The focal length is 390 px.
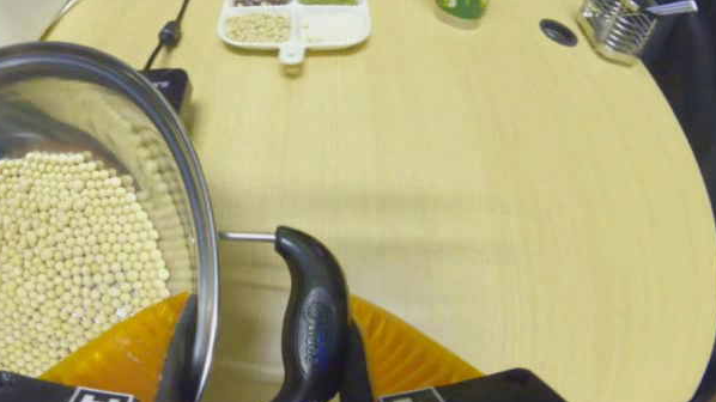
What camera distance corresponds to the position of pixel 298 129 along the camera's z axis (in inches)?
12.31

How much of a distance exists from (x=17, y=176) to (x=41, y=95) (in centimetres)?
7.2

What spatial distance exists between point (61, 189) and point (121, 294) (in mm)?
87

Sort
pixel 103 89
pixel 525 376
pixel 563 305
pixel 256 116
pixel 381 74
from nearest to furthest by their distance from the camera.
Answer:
1. pixel 525 376
2. pixel 103 89
3. pixel 563 305
4. pixel 256 116
5. pixel 381 74

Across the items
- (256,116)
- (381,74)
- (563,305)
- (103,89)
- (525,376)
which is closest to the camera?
(525,376)

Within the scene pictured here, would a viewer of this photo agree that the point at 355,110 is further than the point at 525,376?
Yes

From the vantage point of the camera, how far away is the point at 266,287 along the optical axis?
24.9 cm

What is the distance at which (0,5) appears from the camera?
22.5 cm

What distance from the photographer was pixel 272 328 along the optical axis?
0.24m

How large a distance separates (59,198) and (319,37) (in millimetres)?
292

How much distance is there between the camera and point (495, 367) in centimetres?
24.0

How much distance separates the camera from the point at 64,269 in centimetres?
16.3

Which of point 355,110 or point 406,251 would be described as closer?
point 406,251

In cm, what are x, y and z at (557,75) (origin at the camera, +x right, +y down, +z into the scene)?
(24.3, -14.8, 38.2)

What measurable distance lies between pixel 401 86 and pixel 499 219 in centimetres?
16.4

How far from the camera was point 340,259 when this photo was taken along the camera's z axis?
0.27m

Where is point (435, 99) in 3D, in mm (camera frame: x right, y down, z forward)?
(76, -103, 343)

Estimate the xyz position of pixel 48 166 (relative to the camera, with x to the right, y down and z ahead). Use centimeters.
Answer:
(-19.2, -1.9, 18.1)

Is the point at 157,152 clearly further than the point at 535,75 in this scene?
No

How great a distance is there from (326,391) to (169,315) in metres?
0.06

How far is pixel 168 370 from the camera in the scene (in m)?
0.09

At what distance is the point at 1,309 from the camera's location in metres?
0.14

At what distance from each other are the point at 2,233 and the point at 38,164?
59 mm
